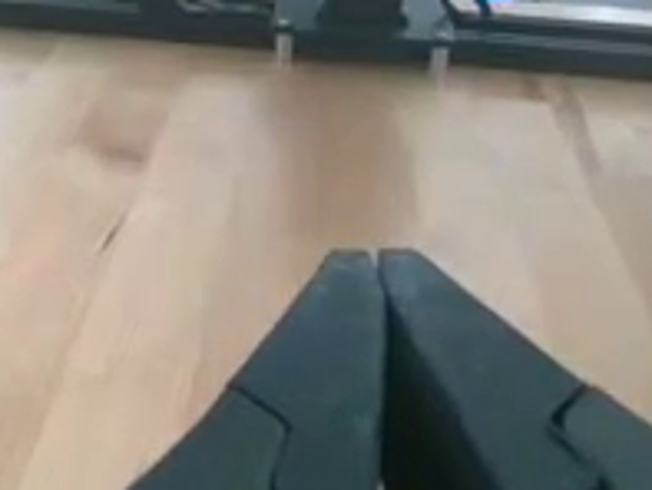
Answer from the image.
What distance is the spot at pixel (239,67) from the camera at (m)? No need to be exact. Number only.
0.70
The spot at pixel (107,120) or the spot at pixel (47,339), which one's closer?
spot at pixel (47,339)
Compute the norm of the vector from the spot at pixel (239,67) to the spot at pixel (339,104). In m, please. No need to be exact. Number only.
0.09
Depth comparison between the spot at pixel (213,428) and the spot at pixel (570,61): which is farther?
spot at pixel (570,61)
